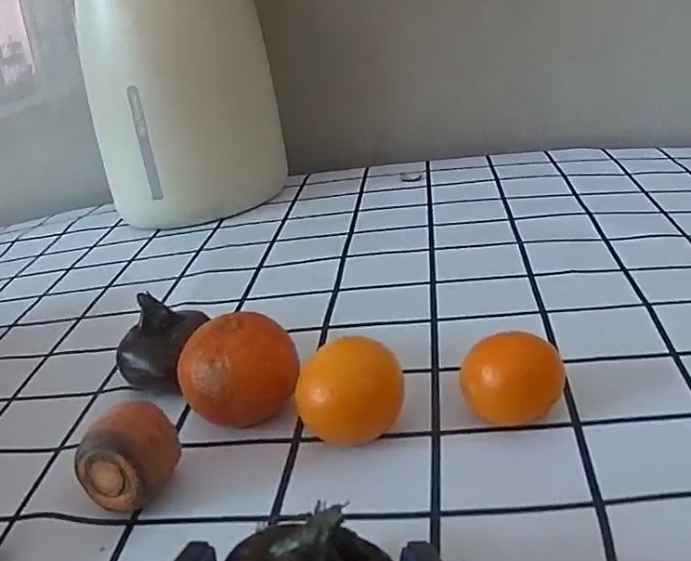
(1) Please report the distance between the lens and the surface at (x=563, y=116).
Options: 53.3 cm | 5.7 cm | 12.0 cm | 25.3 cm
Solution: 53.3 cm
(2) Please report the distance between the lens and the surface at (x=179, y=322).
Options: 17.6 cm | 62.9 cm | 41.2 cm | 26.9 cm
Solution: 26.9 cm
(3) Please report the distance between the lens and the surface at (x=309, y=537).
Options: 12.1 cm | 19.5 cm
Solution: 12.1 cm
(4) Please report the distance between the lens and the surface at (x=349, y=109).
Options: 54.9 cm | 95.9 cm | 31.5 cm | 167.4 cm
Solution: 54.9 cm
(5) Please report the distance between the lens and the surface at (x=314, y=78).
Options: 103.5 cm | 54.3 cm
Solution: 54.3 cm
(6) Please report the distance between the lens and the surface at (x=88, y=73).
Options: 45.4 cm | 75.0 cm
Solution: 45.4 cm
